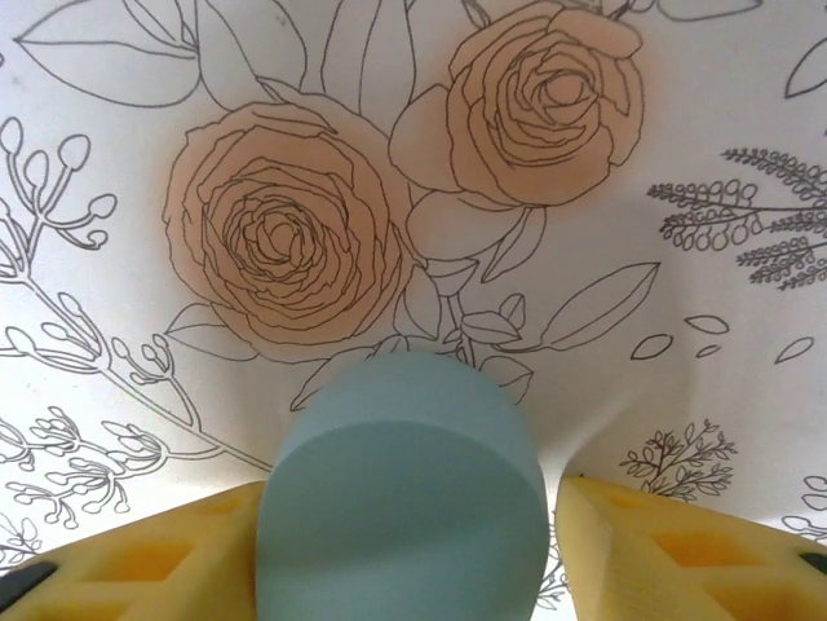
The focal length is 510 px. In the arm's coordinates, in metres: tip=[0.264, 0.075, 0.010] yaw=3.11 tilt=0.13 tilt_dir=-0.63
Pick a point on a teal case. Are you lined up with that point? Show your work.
Teal case: at (402, 466)
Spot straight below the gripper: (423, 502)
Gap right in the image ~ -0.001 m
Gap up in the image ~ 0.020 m
Image right, in the arm's axes = (cos(yaw), sin(yaw)) = (cos(3.11), sin(3.11)) = (-1.000, 0.032)
Image up, in the arm's axes = (-sin(yaw), cos(yaw)) = (-0.032, -1.000)
Move = gap right * image right + gap up * image up = -0.001 * (-1.000, 0.032) + 0.020 * (-0.032, -1.000) = (0.000, -0.020) m
Target = tip + move = (0.264, 0.075) + (0.000, -0.020) = (0.264, 0.055) m
Distance to move = sqrt(0.000**2 + (-0.020)**2) = 0.02000 m
Lined up (within 0.02 m)? 0.02000 >= 0.02, so no
